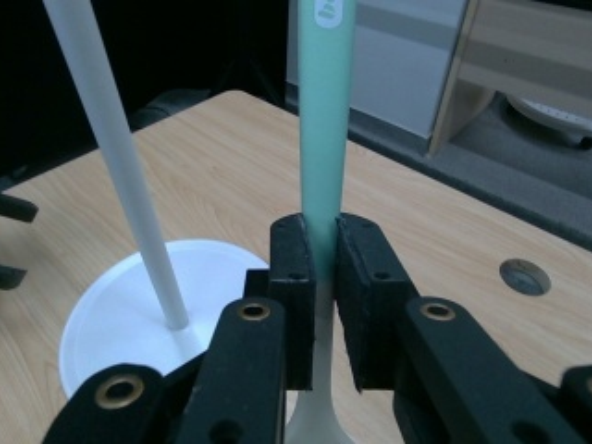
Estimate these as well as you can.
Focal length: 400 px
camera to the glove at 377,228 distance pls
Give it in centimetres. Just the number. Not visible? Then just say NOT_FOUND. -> NOT_FOUND
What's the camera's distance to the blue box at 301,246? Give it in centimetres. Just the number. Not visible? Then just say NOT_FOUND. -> NOT_FOUND
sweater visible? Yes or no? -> No.
Locate a handle with one point. Not visible? Then just say NOT_FOUND. -> 324,119
